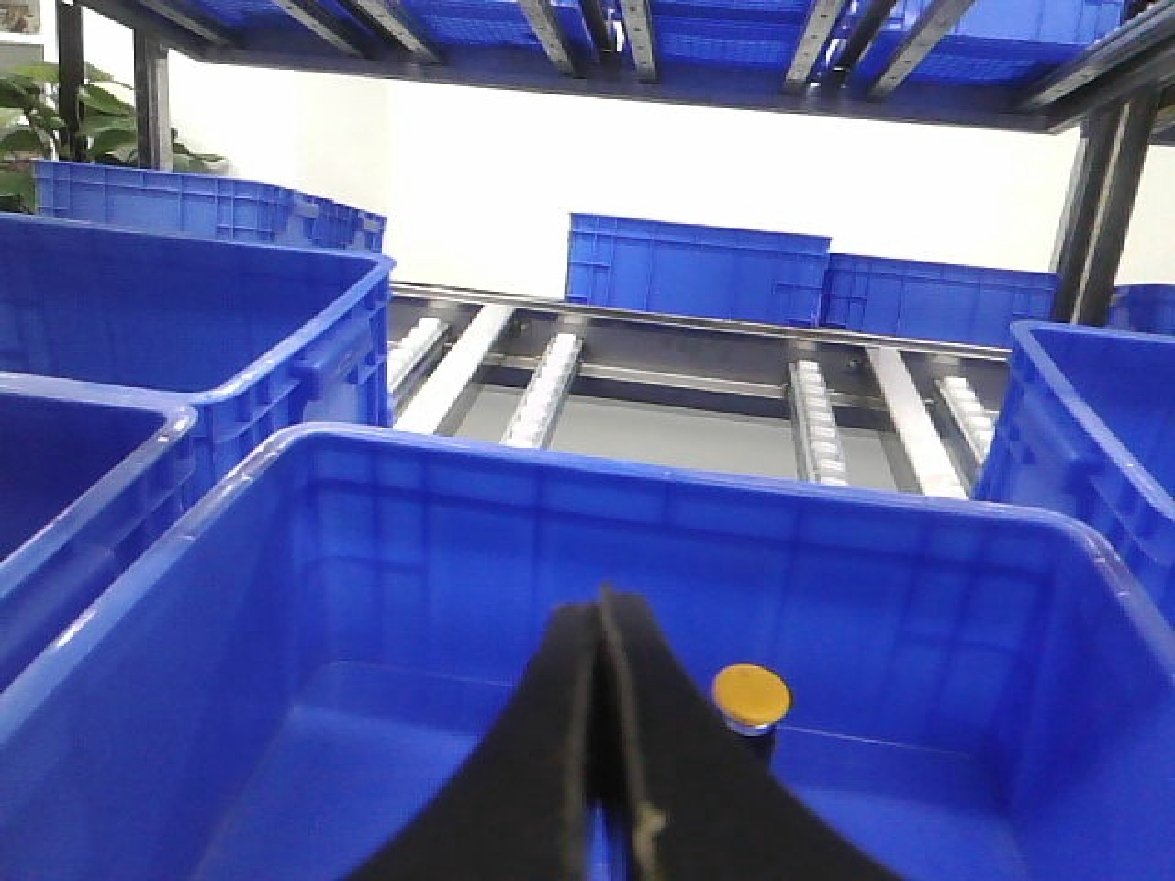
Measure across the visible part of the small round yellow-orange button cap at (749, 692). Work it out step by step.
True size ≈ 3.6 cm
Endpoints: (725, 668), (778, 721)
Size in the image = √((778 - 725)² + (721 - 668)²) = 75 px
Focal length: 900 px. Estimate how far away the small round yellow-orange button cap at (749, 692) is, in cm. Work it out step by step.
Depth = focal length · true size / size in the image = 900 · 3.6 / 75 = 43.2 cm
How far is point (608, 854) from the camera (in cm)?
9.8
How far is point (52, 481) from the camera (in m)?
0.521
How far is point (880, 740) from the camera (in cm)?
51.6
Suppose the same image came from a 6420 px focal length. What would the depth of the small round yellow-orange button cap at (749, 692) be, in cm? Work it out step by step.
Depth = focal length · true size / size in the image = 6420 · 3.6 / 75 = 308.2 cm
